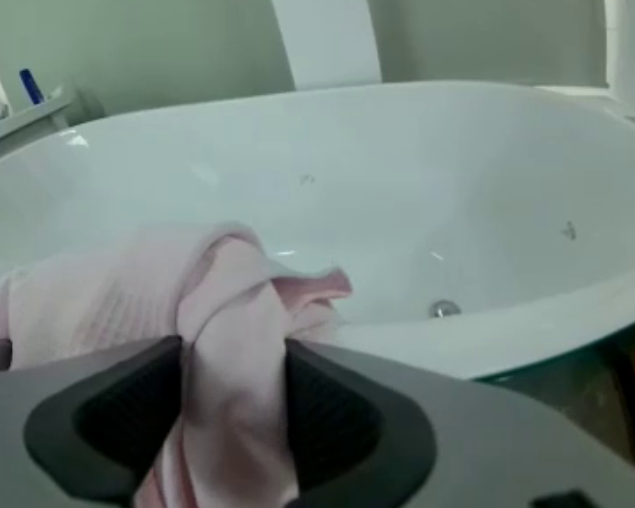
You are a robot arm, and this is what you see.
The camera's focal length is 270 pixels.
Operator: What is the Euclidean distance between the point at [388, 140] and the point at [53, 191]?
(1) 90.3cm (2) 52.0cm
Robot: 1
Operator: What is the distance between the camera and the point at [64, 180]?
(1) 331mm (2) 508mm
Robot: 2
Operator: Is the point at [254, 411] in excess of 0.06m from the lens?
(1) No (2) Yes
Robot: 2
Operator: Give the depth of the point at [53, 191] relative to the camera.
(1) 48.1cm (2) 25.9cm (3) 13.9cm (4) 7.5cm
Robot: 1
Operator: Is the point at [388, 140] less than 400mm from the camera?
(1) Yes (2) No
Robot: 2
